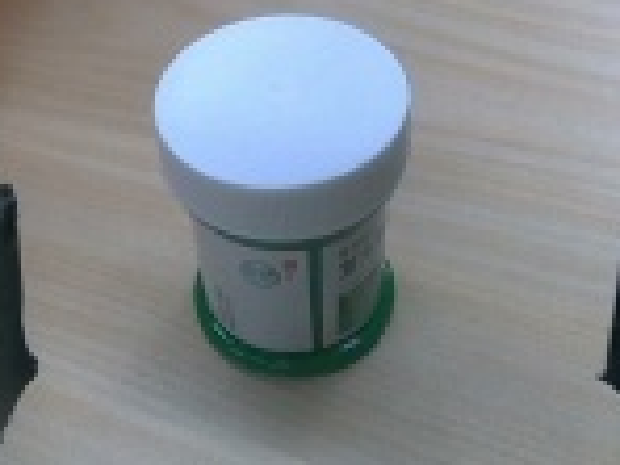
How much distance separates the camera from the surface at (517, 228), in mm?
Somewhere near 190 mm.

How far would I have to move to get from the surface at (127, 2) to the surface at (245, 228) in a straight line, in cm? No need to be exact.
About 13 cm, straight-line.

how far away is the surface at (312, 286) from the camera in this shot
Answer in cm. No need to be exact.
Close to 15 cm.

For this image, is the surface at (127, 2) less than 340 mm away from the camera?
Yes

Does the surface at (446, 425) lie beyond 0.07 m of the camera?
Yes

